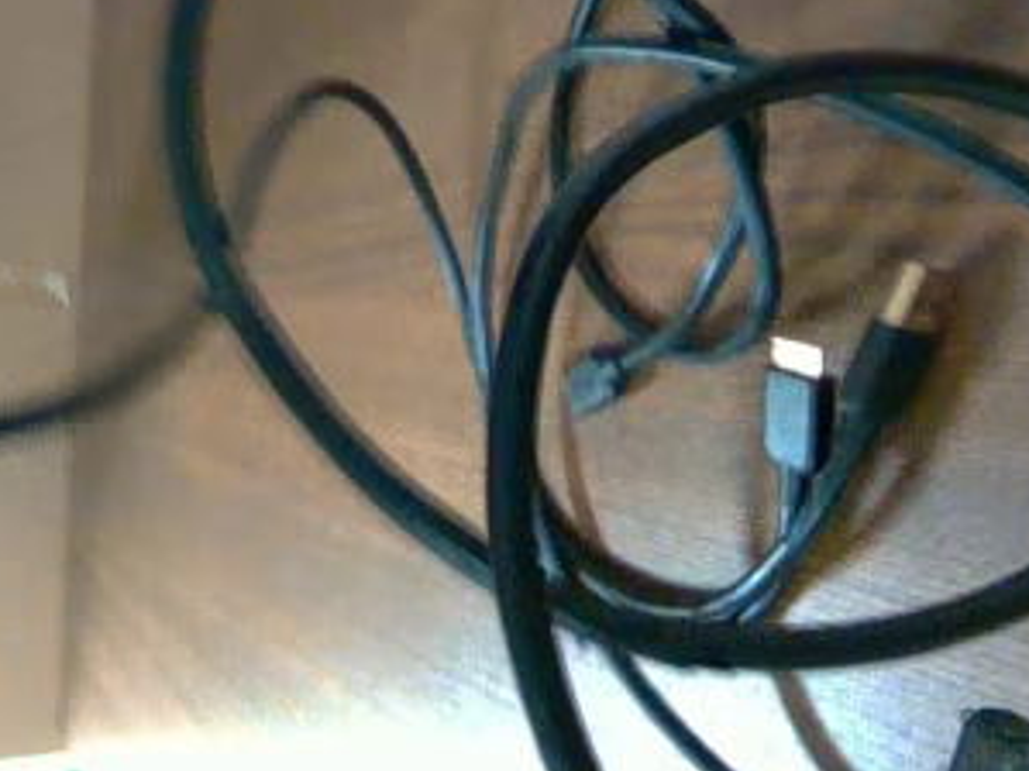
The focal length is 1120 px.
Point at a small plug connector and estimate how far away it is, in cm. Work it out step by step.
Pixel: (800, 387)
Opposite edges: (798, 342), (798, 473)
Apparent size = 473 - 342 = 131 px
Real size ≈ 2.8 cm
Distance = focal length * real size / apparent size = 1120 * 2.8 / 131 = 23.9 cm
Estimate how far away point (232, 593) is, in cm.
58.2
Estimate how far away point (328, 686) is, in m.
0.472
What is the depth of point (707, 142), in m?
0.279
